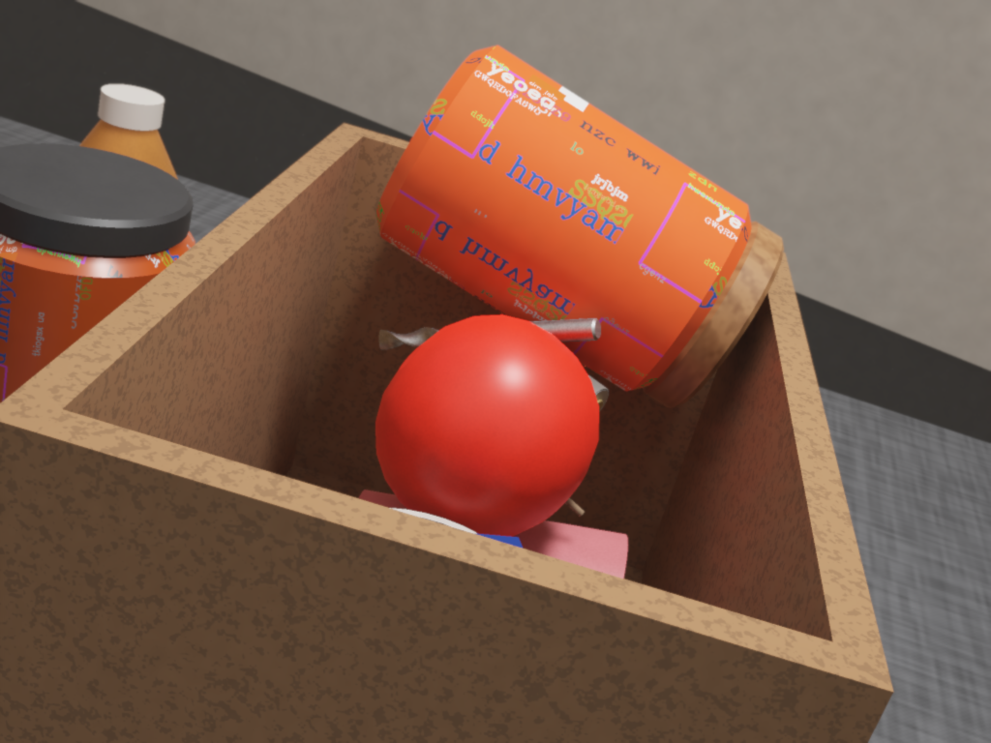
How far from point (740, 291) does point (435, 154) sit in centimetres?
12.0

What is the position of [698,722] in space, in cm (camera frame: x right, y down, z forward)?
(4.4, 7.6, 26.3)

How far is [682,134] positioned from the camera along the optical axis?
319.2 cm

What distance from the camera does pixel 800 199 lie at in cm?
309.9

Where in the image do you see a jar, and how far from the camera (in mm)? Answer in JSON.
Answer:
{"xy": [579, 226], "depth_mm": 432}

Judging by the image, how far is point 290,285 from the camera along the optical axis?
465 mm

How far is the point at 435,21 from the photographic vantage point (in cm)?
342.5

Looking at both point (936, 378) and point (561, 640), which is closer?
point (561, 640)

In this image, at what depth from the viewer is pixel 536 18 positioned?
3286mm

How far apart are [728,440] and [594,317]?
71 millimetres

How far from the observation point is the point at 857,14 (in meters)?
2.91

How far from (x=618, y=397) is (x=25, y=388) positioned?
32.2 centimetres

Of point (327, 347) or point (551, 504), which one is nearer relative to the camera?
point (551, 504)

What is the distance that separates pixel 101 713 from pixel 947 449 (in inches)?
26.36

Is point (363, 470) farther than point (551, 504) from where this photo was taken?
Yes

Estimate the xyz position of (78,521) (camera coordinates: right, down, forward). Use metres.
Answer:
(-0.091, 0.033, 0.265)

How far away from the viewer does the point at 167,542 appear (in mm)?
264

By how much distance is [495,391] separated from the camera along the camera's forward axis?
15.32 inches
